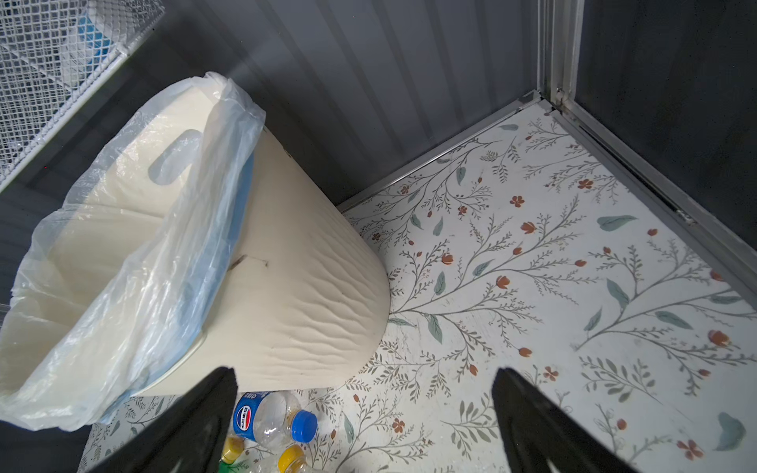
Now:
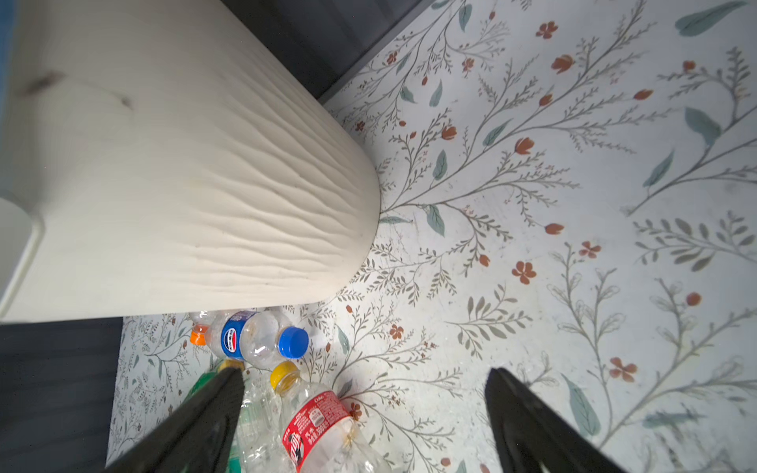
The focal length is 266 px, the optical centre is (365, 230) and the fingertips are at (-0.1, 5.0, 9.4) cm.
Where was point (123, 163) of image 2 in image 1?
[255, 299]
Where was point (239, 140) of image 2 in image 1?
[313, 275]
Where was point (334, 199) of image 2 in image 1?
[360, 307]
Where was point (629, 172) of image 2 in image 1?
[574, 318]
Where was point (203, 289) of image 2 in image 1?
[261, 377]
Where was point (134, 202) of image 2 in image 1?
[251, 321]
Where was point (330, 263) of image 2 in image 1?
[348, 357]
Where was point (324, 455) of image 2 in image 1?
out of view
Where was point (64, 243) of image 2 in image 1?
[207, 349]
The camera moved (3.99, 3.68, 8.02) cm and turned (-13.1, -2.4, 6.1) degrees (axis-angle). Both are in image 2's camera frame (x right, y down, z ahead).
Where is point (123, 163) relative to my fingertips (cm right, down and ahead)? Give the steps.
Match in image 1: (255, 299)
Lens distortion: small
Without the rotation = (255, 299) rotated by (13.1, 2.4, -6.1) degrees = (276, 246)
Parallax in x = 276 - 123 = 153 px
Pixels from centre = 276 - 365 = -89 px
Depth = (focal length · move right - pixels from centre · move ahead) / parallax = (266 · 3.99 - (-89) · 8.02) / 153 = (1061.34 - (-713.78)) / 153 = 1775.12 / 153 = 11.6 cm
Right of the camera = (x - centre x) · depth / focal length = (123 - 365) · 11.6 / 266 = -10.6 cm
Down from the camera = (y - centre y) · depth / focal length = (163 - 230) · 11.6 / 266 = -2.9 cm
From the fingertips = (right, down, depth) - fingertips = (-10.6, -2.9, 11.6) - (-0.1, 5.0, 9.4) = (-10.5, -7.9, 2.2) cm
Would closing now pinch that exact spot? no
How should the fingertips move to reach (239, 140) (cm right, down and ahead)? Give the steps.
Match in image 1: (313, 275)
Lens distortion: small
Without the rotation = (313, 275) rotated by (13.1, 2.4, -6.1) degrees = (327, 218)
Parallax in x = 327 - 239 = 88 px
Pixels from centre = 327 - 365 = -38 px
Depth = (focal length · move right - pixels from centre · move ahead) / parallax = (266 · 3.99 - (-38) · 8.02) / 88 = (1061.34 - (-304.76)) / 88 = 1366.1 / 88 = 15.5 cm
Right of the camera ≈ -7.3 cm
Down from the camera ≈ -5.0 cm
From the fingertips = (right, down, depth) - fingertips = (-7.3, -5.0, 15.5) - (-0.1, 5.0, 9.4) = (-7.2, -10.0, 6.1) cm
Would closing now pinch that exact spot? no
